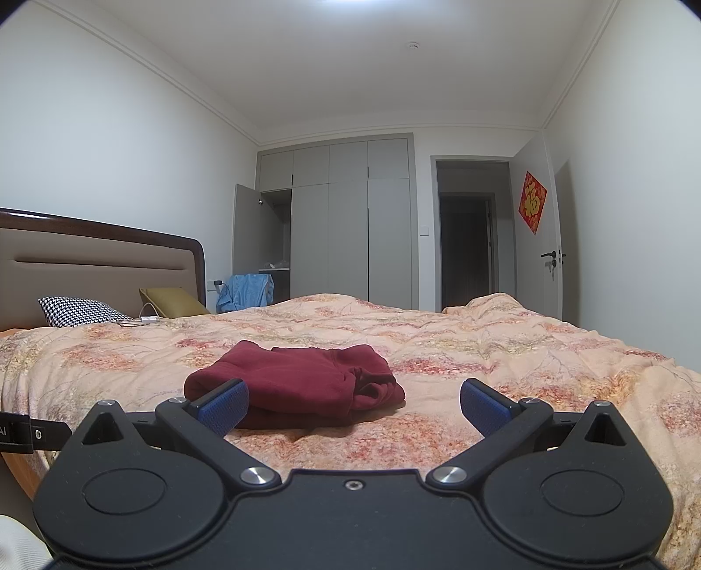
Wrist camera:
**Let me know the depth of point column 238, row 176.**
Roughly 3096 mm.

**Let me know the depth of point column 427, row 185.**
Roughly 3003 mm.

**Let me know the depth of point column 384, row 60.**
Roughly 2147 mm.

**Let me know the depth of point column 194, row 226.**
Roughly 2505 mm.

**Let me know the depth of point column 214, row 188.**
Roughly 2731 mm.

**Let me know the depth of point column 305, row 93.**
Roughly 2647 mm.

